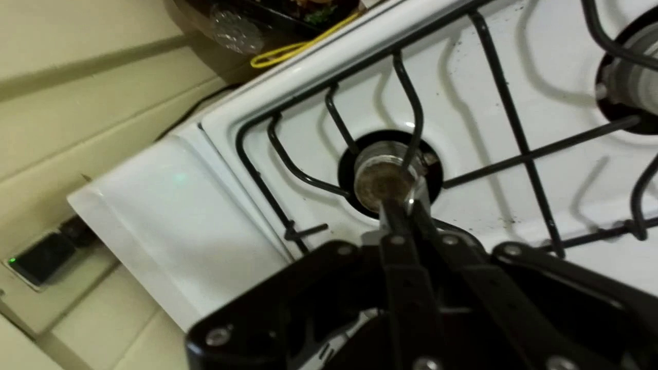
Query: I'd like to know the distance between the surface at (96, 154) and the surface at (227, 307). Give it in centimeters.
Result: roughly 34.5cm
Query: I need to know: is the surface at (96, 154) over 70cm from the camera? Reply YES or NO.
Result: NO
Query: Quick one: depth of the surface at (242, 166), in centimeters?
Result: roughly 37.1cm
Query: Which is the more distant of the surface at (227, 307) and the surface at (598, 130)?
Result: the surface at (598, 130)
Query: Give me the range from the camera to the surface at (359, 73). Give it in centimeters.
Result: roughly 32.2cm
